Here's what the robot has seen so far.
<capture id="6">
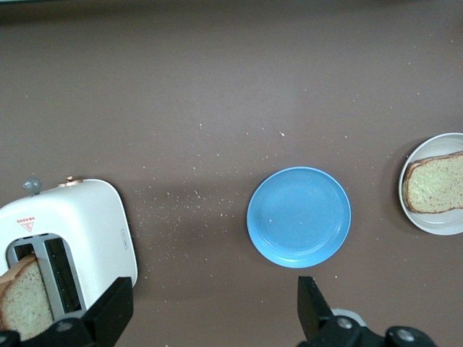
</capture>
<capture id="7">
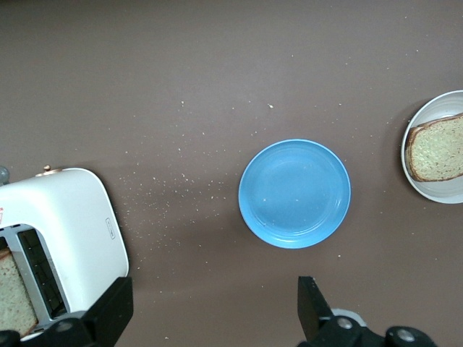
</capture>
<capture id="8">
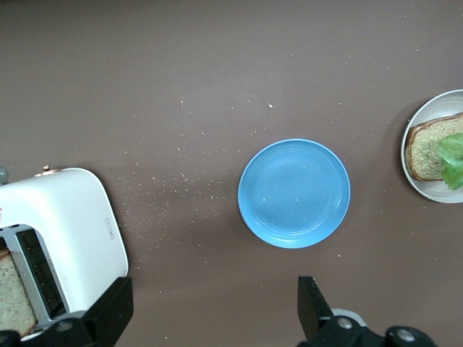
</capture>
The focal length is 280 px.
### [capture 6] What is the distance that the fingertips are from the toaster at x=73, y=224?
30.1 cm.

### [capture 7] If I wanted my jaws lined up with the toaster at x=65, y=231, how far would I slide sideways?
My estimate is 21.2 cm left.

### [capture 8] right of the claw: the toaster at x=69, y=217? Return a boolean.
false

